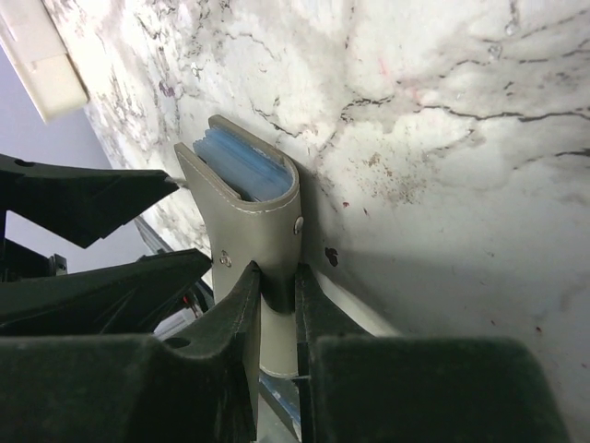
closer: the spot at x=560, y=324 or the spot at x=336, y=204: spot at x=560, y=324
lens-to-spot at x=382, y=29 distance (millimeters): 77
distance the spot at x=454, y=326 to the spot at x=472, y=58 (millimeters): 71
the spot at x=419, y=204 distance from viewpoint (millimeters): 91
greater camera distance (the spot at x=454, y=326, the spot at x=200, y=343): spot at x=454, y=326
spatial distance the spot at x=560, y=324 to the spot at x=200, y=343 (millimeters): 74
